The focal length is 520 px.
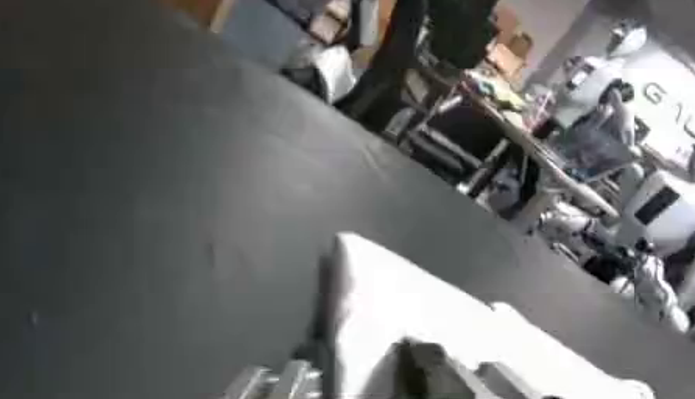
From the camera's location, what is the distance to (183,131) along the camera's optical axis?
1.093ft

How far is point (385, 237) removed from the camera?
1.253ft

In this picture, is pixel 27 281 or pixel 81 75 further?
pixel 81 75

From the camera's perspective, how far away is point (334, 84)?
3.465m

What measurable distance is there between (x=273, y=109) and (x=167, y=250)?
254 mm

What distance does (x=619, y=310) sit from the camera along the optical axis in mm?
601

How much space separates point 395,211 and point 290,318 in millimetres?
212

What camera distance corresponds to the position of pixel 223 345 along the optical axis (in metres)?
0.205

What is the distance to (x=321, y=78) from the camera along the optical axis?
3.506 m

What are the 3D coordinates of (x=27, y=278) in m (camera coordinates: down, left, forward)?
(0.028, 0.112, 0.177)

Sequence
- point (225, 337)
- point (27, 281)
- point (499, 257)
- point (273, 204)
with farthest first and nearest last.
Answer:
1. point (499, 257)
2. point (273, 204)
3. point (225, 337)
4. point (27, 281)

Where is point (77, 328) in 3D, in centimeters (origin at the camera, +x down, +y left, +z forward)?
(4.4, 9.2, 17.1)

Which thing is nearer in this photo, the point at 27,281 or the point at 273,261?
the point at 27,281

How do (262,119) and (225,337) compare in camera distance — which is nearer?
(225,337)

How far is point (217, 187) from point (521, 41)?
6.922 meters

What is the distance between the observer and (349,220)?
0.368m

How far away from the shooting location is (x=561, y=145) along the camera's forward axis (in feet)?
6.889

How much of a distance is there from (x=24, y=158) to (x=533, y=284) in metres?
0.429

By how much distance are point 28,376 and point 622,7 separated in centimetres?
707.9

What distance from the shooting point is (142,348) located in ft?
0.593

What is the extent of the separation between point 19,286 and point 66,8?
285mm

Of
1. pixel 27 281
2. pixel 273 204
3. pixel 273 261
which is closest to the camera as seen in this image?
pixel 27 281

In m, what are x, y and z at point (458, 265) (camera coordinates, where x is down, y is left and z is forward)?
(0.054, -0.091, 0.418)
